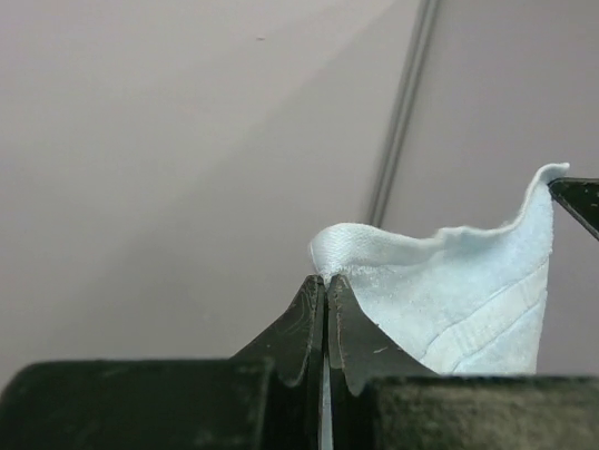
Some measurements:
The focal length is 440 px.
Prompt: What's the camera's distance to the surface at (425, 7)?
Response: roughly 0.645 m

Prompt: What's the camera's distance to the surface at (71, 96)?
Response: roughly 0.572 m

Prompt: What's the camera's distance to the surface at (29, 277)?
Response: roughly 0.642 m

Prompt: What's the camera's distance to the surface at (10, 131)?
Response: roughly 0.568 m

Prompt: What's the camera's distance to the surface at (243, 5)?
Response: roughly 0.583 m

